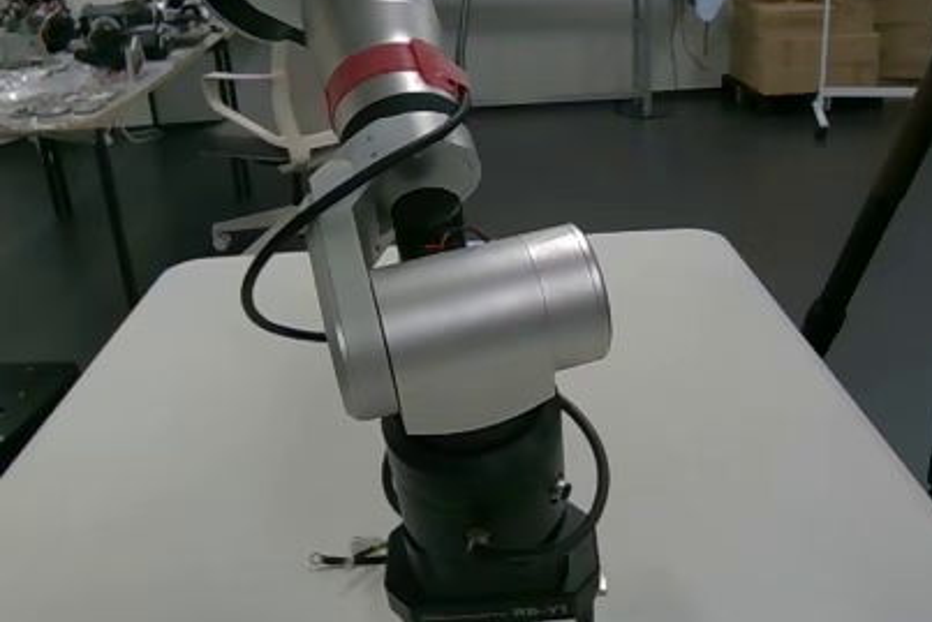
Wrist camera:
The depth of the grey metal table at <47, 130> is 209.4 cm.
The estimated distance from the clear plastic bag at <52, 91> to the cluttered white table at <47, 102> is 13.1 cm.
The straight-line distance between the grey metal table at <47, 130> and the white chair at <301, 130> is 82.6 cm.
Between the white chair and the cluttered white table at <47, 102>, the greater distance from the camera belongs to the white chair.
